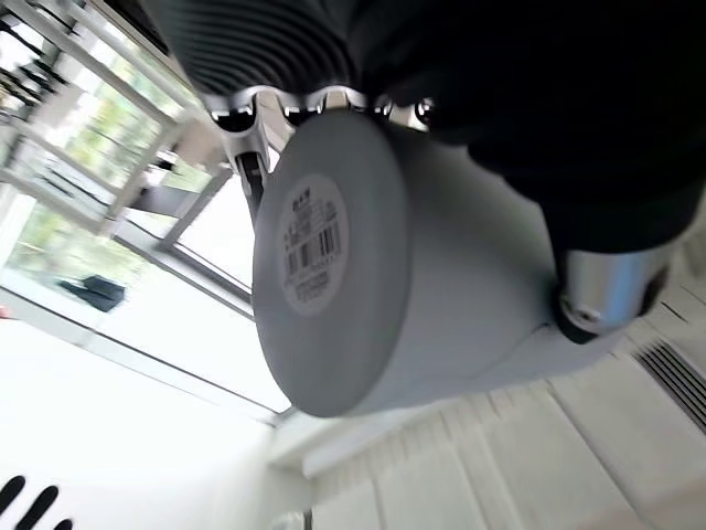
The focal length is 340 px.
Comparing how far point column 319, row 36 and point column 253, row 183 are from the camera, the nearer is point column 319, row 36.
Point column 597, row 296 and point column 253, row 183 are 12.3 cm apart.
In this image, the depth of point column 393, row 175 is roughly 7.3 cm.
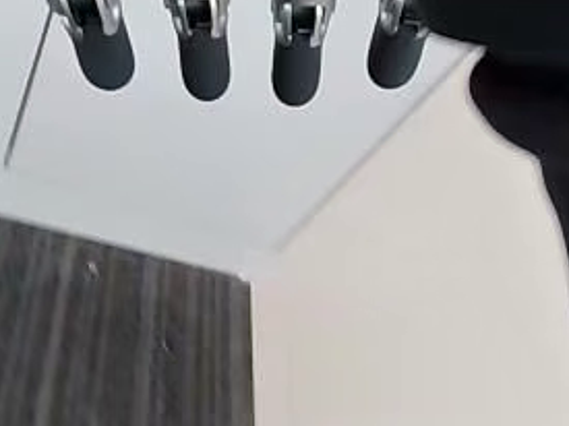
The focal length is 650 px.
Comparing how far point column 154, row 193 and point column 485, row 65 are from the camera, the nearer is point column 485, row 65.
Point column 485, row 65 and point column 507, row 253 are 45.4 cm apart.
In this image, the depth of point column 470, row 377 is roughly 49.5 cm.
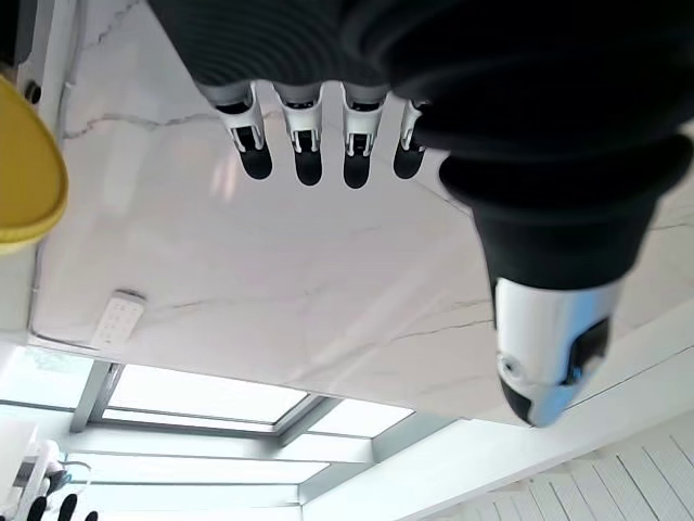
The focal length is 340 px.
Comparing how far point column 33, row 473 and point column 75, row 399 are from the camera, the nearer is point column 33, row 473.
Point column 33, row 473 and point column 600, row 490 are 272.1 cm apart.
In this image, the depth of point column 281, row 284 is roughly 79.1 cm.
